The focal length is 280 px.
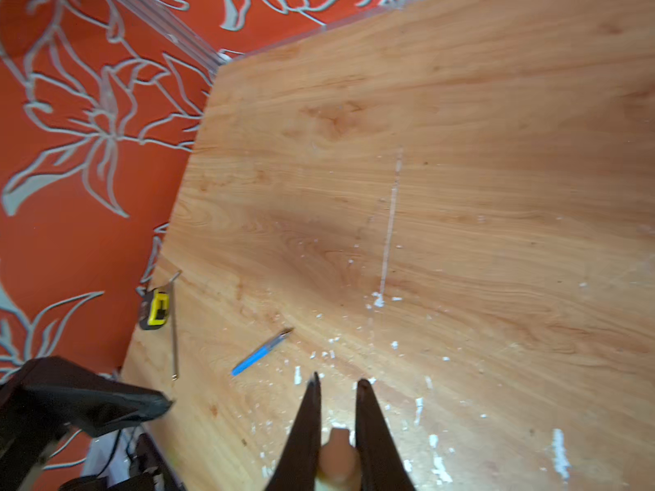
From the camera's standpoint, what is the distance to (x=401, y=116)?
0.328m

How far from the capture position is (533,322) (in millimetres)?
216

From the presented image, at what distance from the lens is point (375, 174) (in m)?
0.336

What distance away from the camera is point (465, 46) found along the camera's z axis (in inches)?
11.62

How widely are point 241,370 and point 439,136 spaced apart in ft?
1.266

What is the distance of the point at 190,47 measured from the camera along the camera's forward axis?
64.5cm

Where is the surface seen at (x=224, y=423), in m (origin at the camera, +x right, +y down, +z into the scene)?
(-0.147, 0.239, 0.409)

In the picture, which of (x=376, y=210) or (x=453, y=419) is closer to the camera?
(x=453, y=419)

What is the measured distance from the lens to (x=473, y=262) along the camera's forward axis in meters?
0.251

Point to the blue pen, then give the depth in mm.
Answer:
(260, 353), 380 mm

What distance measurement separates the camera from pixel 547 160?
23.0 cm

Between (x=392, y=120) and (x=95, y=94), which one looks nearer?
(x=392, y=120)

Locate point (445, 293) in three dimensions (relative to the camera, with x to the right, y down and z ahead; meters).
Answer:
(0.114, 0.043, 0.261)

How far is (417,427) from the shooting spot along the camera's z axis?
0.832ft

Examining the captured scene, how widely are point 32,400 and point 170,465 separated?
1.237 ft

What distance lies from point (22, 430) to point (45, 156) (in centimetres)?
54.3

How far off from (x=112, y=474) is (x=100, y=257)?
404mm

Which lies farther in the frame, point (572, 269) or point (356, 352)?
point (356, 352)

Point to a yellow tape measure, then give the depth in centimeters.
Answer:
[154, 308], 54.9 centimeters
